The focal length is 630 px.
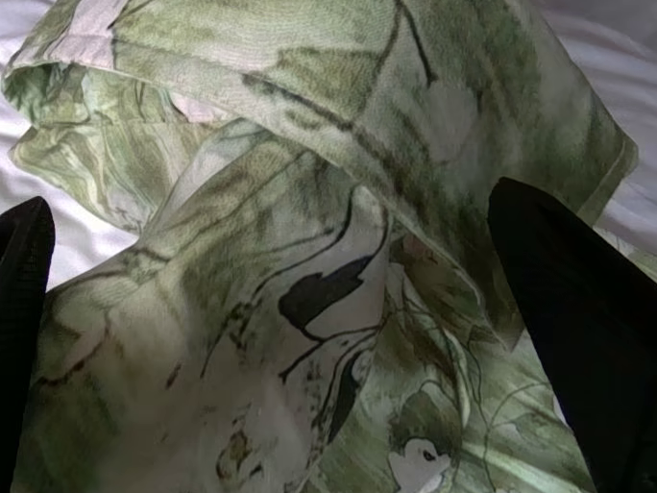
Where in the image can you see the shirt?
[273,74]

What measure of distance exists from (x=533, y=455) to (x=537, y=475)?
0.011 meters

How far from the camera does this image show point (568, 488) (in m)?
0.372

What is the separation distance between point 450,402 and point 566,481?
0.387ft

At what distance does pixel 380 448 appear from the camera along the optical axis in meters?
0.279

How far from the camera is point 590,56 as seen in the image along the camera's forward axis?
0.564 metres

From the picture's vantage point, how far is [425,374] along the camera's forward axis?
11.75 inches

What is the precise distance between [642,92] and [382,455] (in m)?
0.426

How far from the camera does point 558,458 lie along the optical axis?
0.378 meters

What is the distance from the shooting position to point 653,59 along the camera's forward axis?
61.3 cm

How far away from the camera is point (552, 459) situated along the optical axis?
0.377m

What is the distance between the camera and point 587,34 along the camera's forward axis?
0.586 m

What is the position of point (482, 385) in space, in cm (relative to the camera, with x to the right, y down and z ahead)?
(8.5, 8.0, 37.9)

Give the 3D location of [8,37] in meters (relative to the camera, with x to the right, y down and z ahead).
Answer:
(-0.211, -0.139, 0.382)
